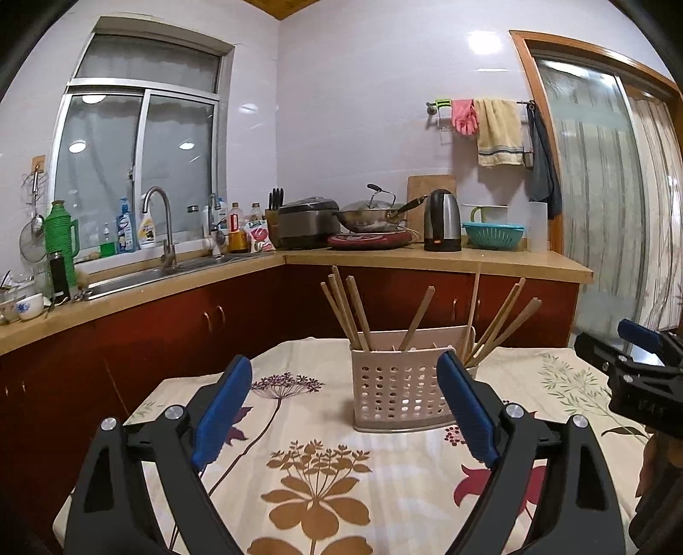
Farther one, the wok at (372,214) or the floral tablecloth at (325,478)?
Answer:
the wok
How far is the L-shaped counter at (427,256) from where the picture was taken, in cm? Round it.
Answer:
81 centimeters
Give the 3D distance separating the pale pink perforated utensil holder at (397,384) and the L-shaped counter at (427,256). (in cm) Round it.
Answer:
56 centimeters
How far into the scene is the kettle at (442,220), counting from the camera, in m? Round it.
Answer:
0.87 meters
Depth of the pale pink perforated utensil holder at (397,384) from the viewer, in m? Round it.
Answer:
0.33 meters
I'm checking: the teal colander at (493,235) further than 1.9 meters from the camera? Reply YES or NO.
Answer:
NO
